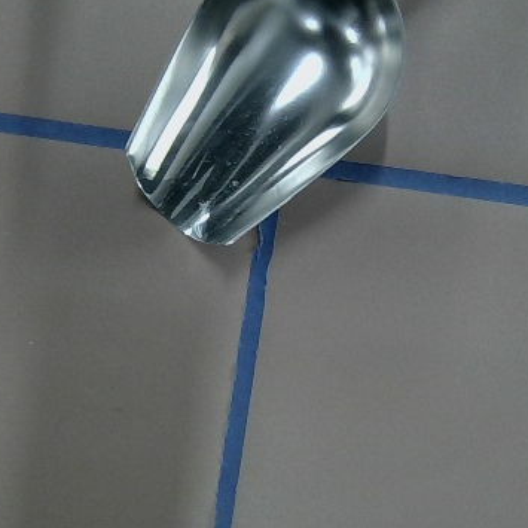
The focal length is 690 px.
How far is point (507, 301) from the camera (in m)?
0.346
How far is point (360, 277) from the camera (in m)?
0.350
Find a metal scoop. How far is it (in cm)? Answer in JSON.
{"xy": [264, 100], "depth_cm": 32.8}
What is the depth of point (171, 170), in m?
0.339
